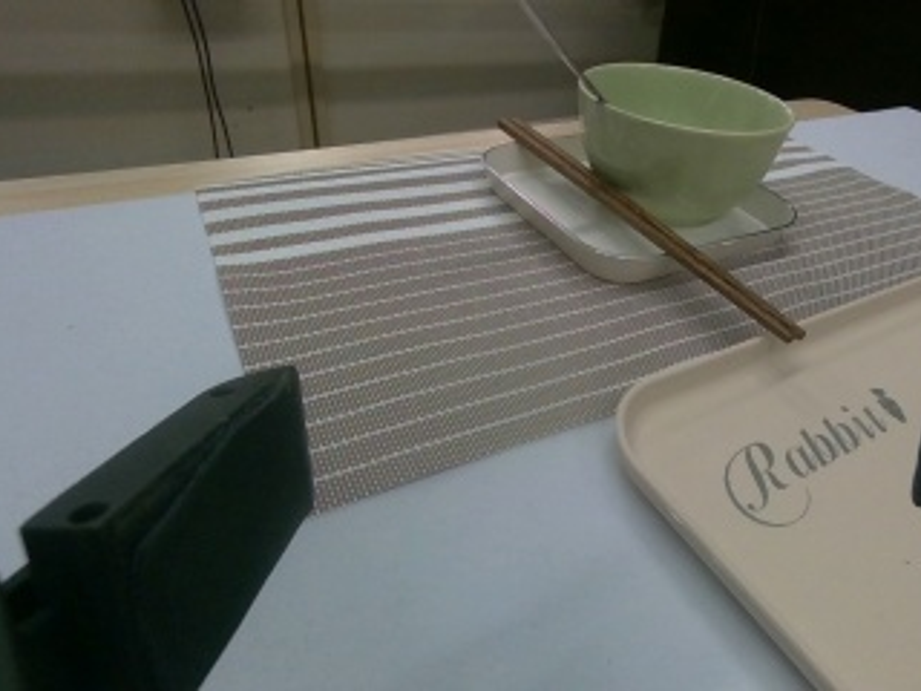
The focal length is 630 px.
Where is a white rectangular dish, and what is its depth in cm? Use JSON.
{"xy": [838, 565], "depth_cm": 19.1}
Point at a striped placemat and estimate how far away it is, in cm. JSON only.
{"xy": [467, 349], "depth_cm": 25.9}
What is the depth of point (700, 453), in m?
0.22
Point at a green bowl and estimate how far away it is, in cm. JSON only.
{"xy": [677, 105], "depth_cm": 39.6}
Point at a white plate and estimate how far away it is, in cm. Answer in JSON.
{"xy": [611, 249], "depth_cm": 33.0}
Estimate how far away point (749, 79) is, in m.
1.49
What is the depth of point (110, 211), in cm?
31.5
